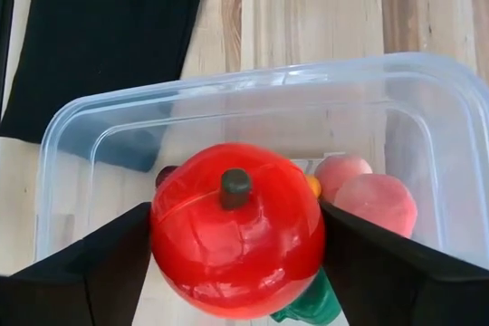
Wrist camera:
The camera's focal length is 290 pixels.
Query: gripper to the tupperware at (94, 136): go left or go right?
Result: left
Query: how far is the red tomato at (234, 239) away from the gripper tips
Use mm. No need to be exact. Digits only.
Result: 31
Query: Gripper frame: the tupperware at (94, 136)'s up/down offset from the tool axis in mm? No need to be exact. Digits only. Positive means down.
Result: -15
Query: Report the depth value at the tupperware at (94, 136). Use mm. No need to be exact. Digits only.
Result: 154
